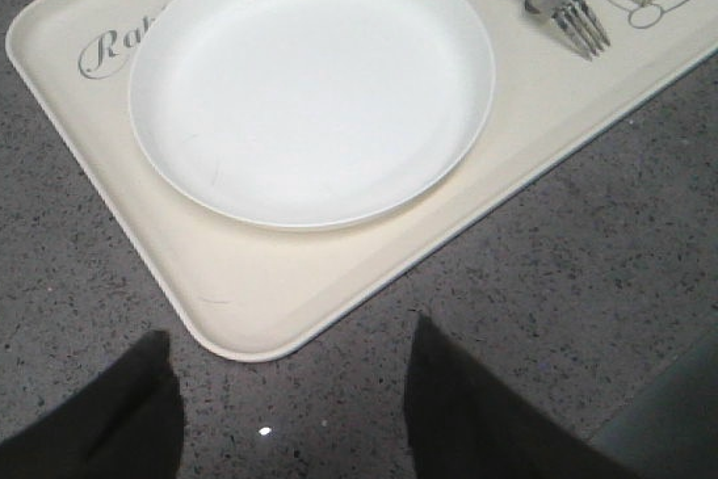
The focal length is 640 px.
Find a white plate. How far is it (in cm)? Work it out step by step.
Position in the image: (311, 84)
Edges: (130, 87), (492, 87)
Size in the image = 492 - 130 = 362 px
True size ≈ 18.1 cm
Distance from the camera = focal length · true size / size in the image = 640 · 18.1 / 362 = 32.0 cm
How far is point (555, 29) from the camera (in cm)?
34.5
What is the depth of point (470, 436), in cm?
9.3
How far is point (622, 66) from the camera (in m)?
0.329
